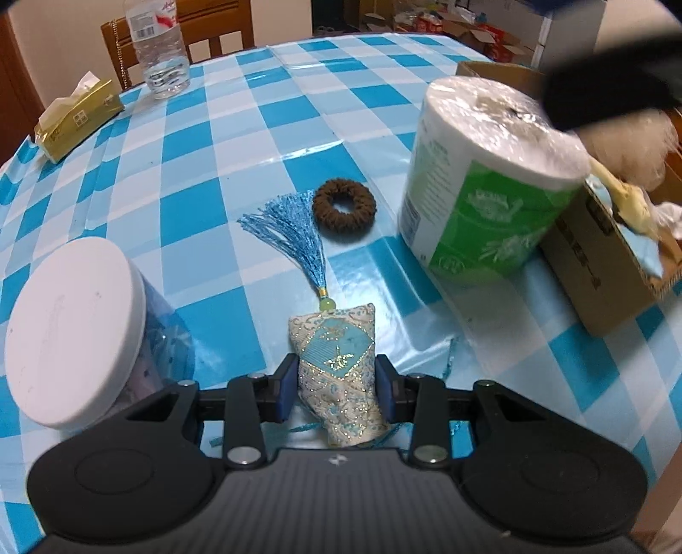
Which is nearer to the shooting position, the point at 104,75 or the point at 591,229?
the point at 591,229

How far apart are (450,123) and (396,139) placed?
0.165 m

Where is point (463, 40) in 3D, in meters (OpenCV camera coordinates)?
(1.192, -2.328, 2.159)

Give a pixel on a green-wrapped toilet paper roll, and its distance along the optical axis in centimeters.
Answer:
(489, 179), 12.3 centimeters

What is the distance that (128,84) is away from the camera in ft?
1.850

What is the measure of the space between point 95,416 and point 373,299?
0.532ft

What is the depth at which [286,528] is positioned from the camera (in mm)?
41

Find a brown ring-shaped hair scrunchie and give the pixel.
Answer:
(343, 204)

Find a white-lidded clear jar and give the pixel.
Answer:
(73, 333)

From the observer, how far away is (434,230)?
0.567 ft

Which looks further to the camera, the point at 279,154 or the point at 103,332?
the point at 279,154

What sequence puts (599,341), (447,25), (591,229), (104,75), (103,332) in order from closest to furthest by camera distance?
1. (103,332)
2. (591,229)
3. (599,341)
4. (104,75)
5. (447,25)

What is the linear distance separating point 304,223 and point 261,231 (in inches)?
1.22

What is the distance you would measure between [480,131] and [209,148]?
0.249 m

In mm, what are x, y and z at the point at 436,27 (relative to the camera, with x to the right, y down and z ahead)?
(922, -2409, 2119)

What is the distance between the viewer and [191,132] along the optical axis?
0.289 m

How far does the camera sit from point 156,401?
0.078m

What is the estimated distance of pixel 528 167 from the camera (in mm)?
111

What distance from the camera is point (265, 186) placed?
0.240 meters

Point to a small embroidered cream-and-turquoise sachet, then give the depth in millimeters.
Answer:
[336, 370], 134 millimeters

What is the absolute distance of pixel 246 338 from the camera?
0.586 ft
